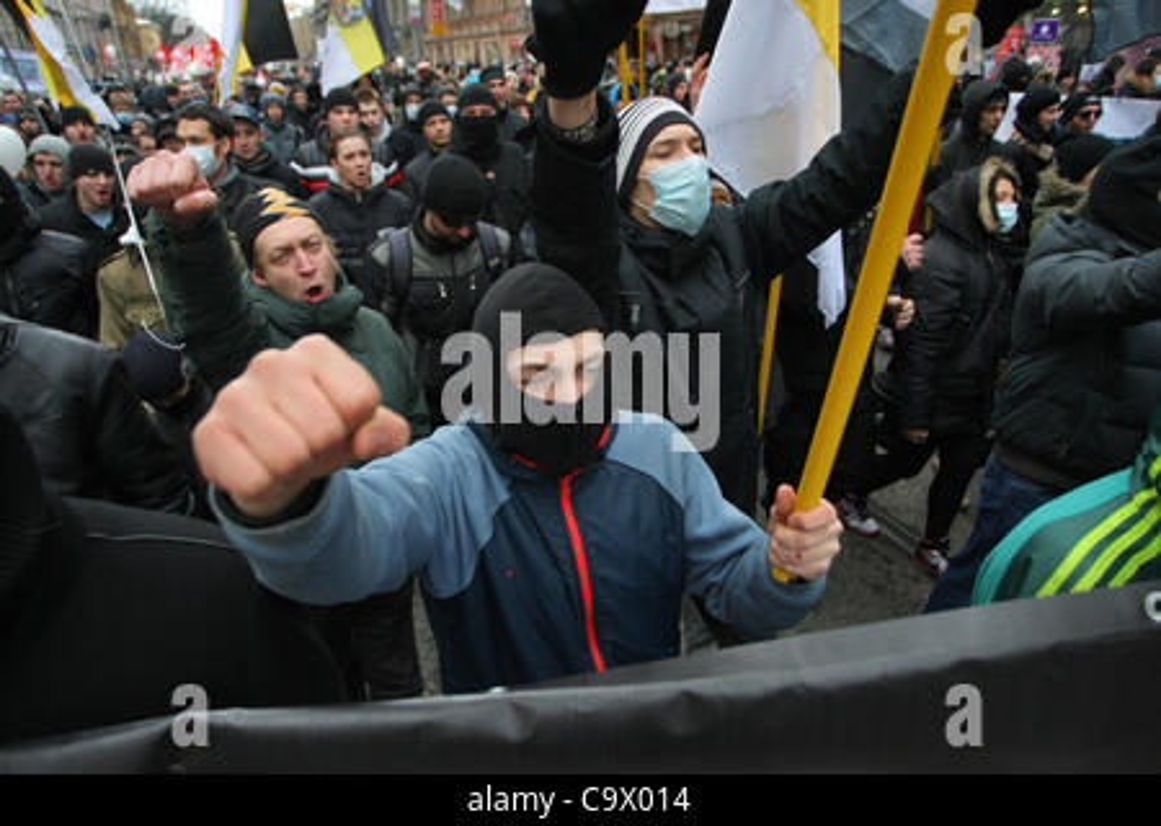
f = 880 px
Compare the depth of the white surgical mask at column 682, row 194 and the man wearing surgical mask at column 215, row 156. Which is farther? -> the man wearing surgical mask
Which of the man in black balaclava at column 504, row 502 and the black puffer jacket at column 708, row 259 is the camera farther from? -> the black puffer jacket
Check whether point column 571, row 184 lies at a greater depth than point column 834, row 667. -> yep
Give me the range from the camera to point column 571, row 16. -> about 3.7 ft
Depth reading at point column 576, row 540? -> about 4.0 ft
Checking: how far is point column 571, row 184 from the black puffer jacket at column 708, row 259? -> about 1.5 ft
